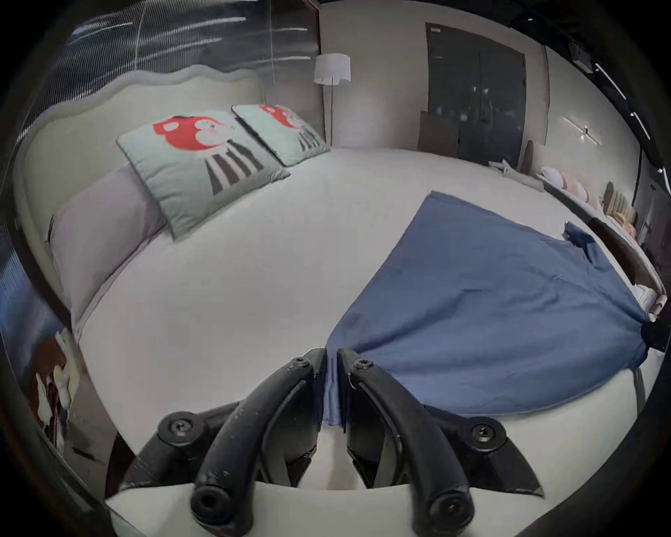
Roughly how far is pixel (x=444, y=278) from pixel (x=489, y=195) in the actual scene?
Answer: Roughly 49.4 centimetres in a straight line.
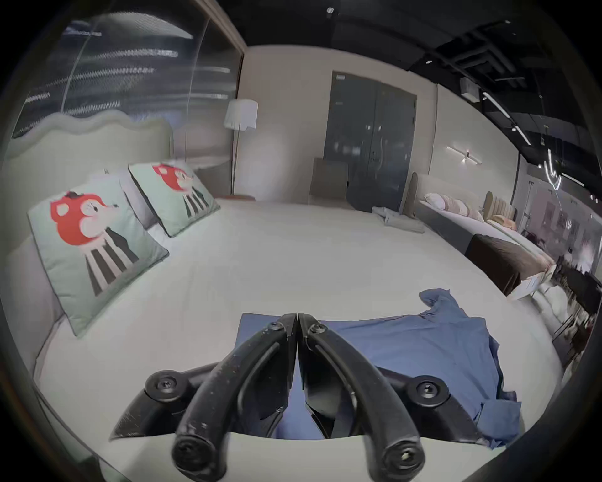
Roughly how far is pixel (x=305, y=195) from pixel (x=455, y=204) in the actual scene?
Answer: Roughly 248.6 centimetres in a straight line.
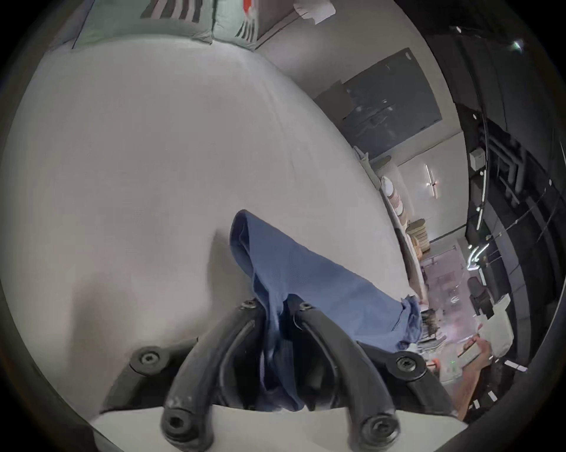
Roughly how far is pixel (x=211, y=253) from pixel (x=176, y=235) in the actual scene?
Answer: Roughly 3.6 centimetres in a straight line.
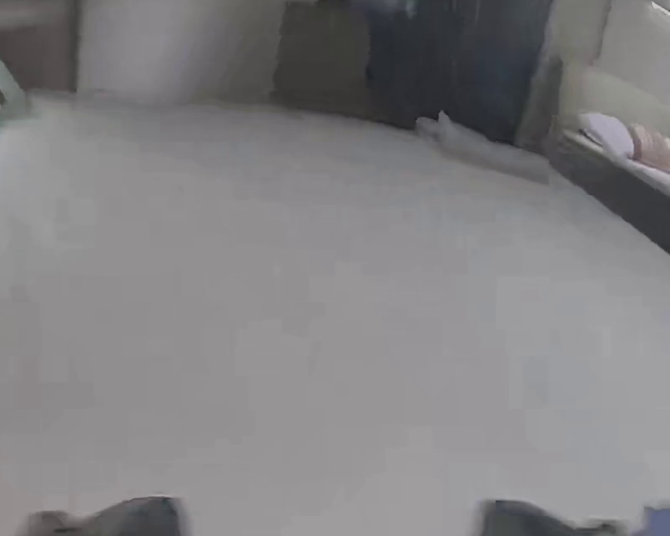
Roughly how far is pixel (x=667, y=362) from pixel (x=596, y=44) in the actual scene?
Answer: Roughly 308.2 centimetres in a straight line.
